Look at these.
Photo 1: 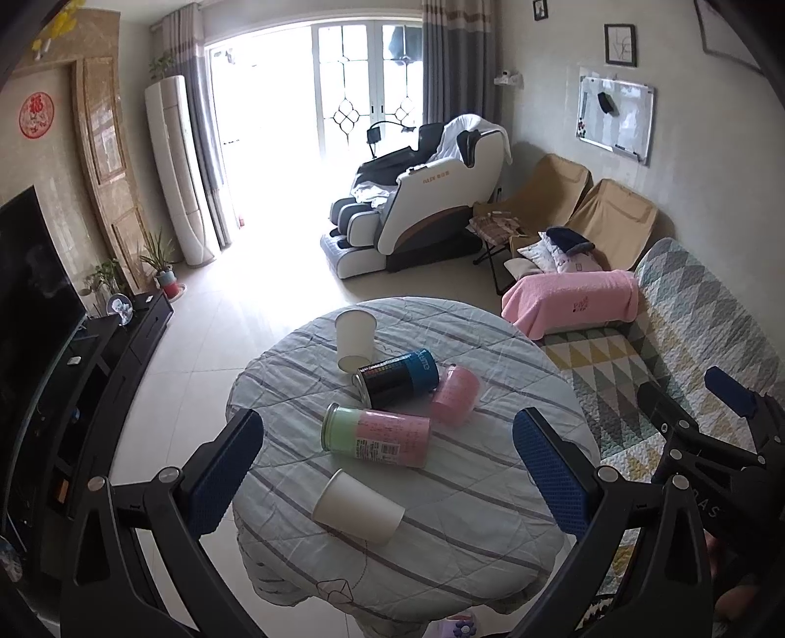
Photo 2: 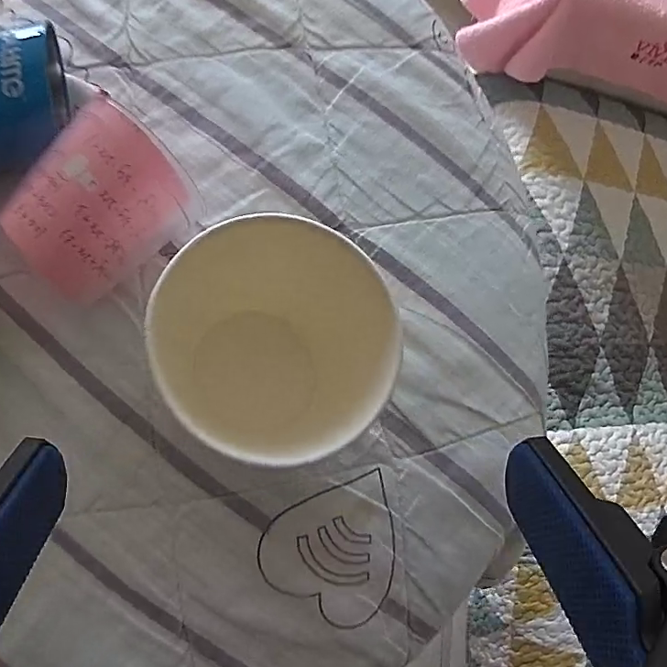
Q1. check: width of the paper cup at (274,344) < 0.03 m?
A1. nope

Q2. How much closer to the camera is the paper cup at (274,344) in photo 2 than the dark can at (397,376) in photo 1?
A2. 0.177 m

